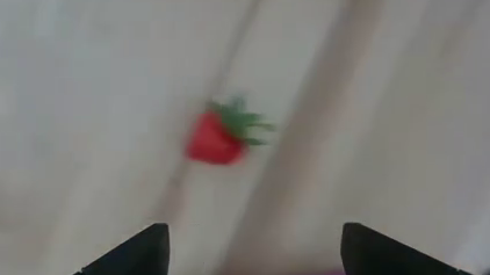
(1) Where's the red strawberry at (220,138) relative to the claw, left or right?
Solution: left
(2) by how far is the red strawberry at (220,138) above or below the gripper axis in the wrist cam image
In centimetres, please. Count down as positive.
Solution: -0.4
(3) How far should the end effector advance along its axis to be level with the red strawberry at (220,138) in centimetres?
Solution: 10.7
